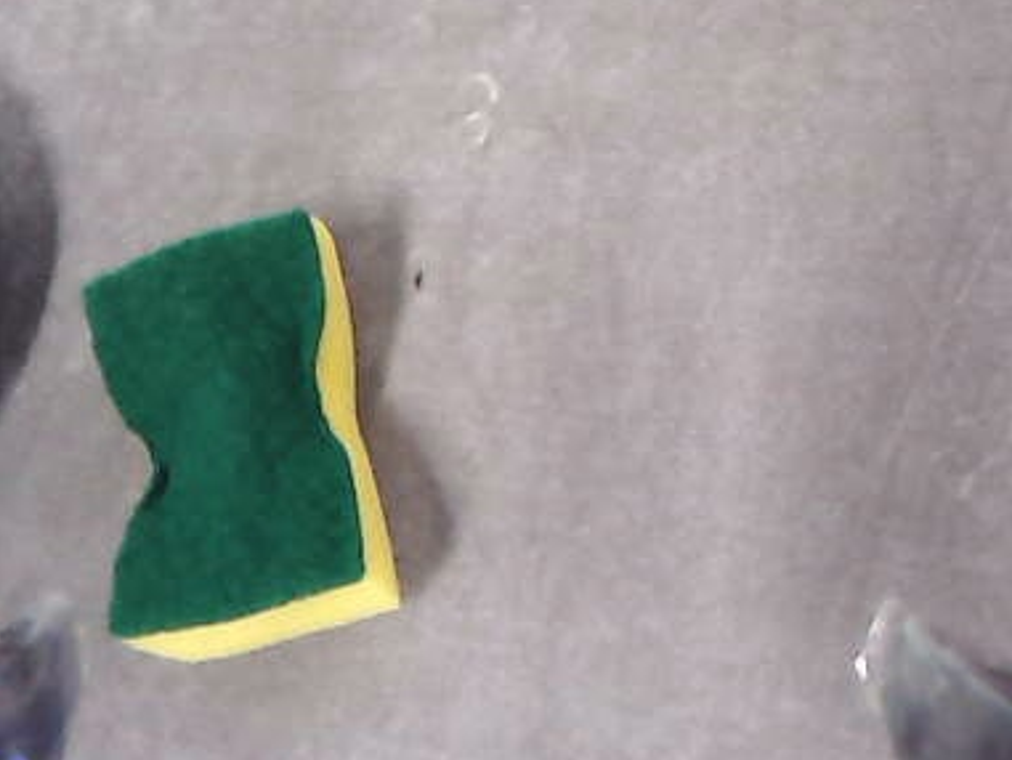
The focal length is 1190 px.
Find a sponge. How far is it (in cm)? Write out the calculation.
Pixel: (258, 543)
Edges: (189, 241), (262, 646)
Size in pixels = sqrt((262 - 189)**2 + (646 - 241)**2) = 412 px
Physical size ~ 10.4 cm
Depth = focal length * physical size / size in pixels = 1190 * 10.4 / 412 = 30.0 cm
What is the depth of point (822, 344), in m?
0.280
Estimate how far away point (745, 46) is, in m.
0.309
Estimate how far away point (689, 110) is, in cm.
31.0
